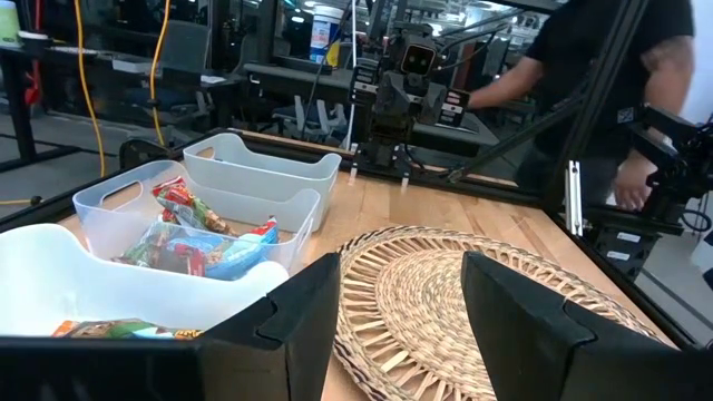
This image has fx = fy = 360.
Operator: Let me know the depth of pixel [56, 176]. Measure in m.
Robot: 2.33
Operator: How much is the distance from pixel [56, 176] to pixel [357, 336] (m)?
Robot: 2.83
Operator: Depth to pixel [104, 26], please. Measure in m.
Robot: 3.27
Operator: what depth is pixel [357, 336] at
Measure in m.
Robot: 0.32
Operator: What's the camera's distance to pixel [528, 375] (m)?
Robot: 0.07
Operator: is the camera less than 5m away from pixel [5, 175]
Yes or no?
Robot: yes
